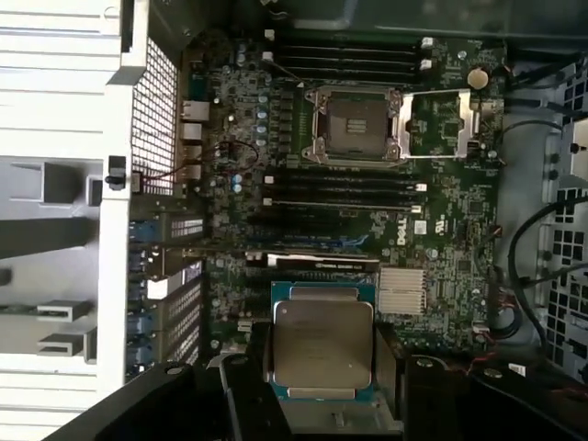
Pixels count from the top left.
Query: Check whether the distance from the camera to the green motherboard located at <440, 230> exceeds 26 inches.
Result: no
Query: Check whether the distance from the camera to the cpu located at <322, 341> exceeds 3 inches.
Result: yes
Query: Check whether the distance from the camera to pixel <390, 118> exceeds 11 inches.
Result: yes
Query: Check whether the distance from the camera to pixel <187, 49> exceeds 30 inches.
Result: no
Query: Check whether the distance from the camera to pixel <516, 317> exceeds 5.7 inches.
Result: yes
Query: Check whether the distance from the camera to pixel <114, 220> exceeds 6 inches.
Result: yes
